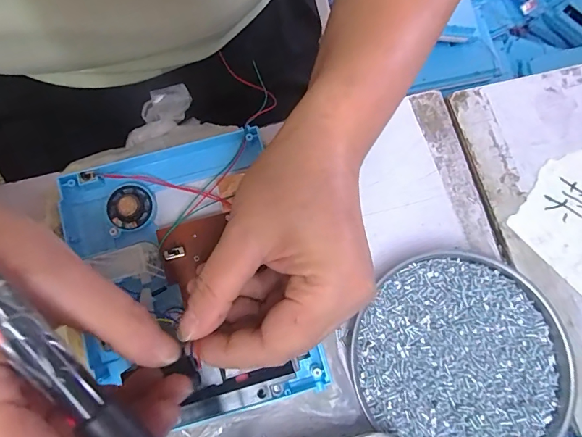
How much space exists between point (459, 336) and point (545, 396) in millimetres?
58

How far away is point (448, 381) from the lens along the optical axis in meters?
0.282

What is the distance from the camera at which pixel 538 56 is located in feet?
2.668

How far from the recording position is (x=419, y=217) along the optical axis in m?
0.318

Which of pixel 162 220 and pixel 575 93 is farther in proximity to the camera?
pixel 575 93

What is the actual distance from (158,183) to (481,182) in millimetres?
236

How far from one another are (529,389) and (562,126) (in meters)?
0.199

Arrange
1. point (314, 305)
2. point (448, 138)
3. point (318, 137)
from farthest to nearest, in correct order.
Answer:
point (448, 138) → point (318, 137) → point (314, 305)

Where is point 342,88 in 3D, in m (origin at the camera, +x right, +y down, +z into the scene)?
(0.025, -0.065, 0.208)

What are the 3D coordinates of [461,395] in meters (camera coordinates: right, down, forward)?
(0.108, 0.113, 0.279)

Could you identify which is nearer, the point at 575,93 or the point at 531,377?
the point at 531,377

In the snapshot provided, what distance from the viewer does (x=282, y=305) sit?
0.579 feet

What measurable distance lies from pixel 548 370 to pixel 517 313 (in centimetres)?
3.8

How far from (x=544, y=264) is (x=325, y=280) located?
21.6 centimetres

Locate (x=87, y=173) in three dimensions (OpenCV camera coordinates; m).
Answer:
(-0.128, -0.028, 0.245)

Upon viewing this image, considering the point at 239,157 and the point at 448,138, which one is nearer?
the point at 239,157

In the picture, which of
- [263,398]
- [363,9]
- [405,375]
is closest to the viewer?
[263,398]

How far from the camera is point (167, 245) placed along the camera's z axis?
24.6cm

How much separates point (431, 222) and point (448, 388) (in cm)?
11.3

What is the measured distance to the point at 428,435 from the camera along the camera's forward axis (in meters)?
0.269

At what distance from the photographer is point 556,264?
31.2cm

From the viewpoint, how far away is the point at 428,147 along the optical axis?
0.330m

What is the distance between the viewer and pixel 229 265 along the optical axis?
18.2cm
